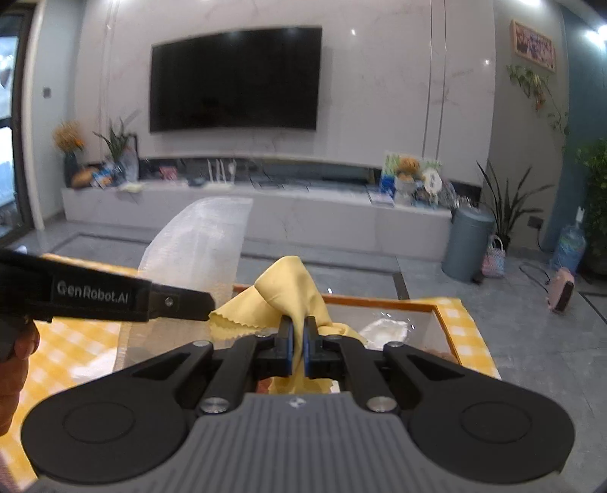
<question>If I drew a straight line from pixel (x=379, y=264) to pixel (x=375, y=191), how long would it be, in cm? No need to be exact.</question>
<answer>~51 centimeters</answer>
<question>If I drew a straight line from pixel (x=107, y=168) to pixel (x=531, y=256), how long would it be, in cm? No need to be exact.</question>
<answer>~355 centimeters</answer>
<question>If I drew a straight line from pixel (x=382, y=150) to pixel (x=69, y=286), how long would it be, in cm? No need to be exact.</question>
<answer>~183 centimeters</answer>
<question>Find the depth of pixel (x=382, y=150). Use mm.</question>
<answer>About 1662 millimeters from the camera.</answer>
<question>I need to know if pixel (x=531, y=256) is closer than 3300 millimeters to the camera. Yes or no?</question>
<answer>yes</answer>
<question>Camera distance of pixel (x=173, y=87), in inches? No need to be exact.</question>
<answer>I'd estimate 61 inches.</answer>
